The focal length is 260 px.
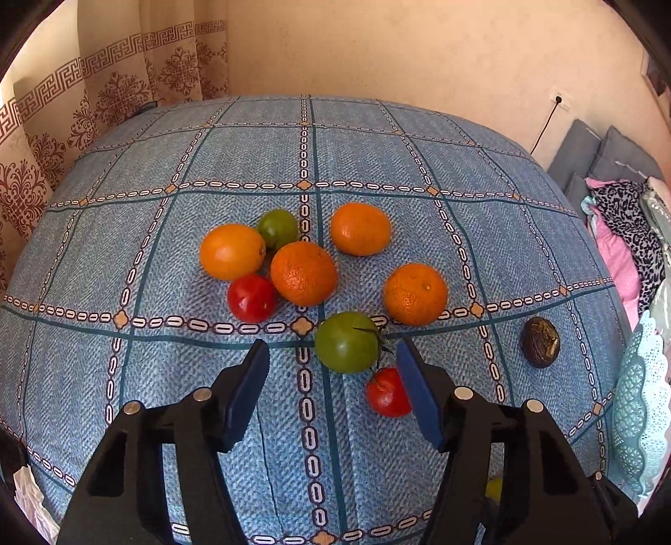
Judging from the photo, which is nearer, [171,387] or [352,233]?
[171,387]

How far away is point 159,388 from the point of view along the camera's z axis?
0.370 ft

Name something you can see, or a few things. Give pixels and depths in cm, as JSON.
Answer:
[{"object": "red tomato", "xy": [386, 392], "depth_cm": 11.6}, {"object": "green tomato", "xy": [347, 342], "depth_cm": 11.9}]

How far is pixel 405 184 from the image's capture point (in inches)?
9.26

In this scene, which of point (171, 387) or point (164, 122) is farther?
point (164, 122)

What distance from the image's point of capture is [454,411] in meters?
0.066

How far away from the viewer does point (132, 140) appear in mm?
244

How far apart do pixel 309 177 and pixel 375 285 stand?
0.122 meters

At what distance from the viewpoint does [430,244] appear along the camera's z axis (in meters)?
0.197

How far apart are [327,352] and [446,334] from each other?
85 millimetres

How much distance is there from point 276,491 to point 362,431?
0.058 meters

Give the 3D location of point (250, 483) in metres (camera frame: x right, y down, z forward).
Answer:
(-0.043, 0.107, 0.097)

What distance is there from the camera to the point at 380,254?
18.6 cm

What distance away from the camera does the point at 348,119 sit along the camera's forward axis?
311 mm

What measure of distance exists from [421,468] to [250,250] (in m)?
0.160

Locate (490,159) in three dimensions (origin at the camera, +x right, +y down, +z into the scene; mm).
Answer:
(232, -174, 299)

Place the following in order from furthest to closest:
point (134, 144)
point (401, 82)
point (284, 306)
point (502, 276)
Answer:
point (401, 82)
point (134, 144)
point (502, 276)
point (284, 306)

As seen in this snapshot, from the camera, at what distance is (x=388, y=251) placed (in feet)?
0.617
